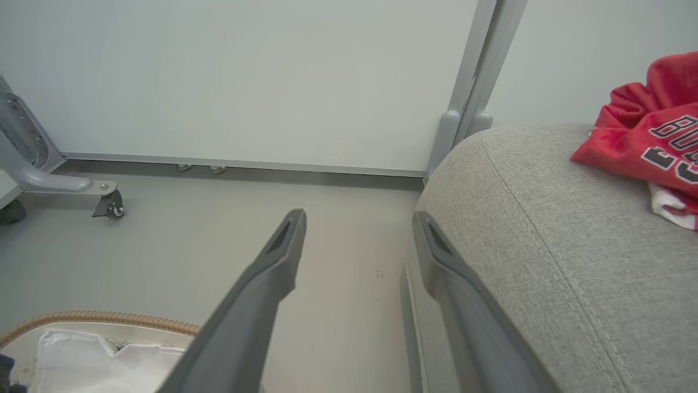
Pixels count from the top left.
How much farther from the viewer is the spot at column 399, row 279 than the jersey at column 643, row 142, in centimetres? Reply in plain English.
About 34.4 cm further away.
Is the spot at column 536, row 197 or the spot at column 214, row 371 the nearer one? Reply in plain English.
The spot at column 214, row 371, I think.
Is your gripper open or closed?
It is open.
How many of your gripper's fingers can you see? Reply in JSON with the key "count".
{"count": 2}
Need depth of the spot at column 432, row 78 from the camera. (in centimetres) Reply in plain English.
It's 51.4 cm away.
What's the depth to the seat at column 545, row 245, in centimetres? Reply in plain English.
Looks like 18.6 cm.
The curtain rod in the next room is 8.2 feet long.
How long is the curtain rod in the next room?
8.2 feet
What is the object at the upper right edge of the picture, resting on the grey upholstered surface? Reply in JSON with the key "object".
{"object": "red fabric garment with lettering"}
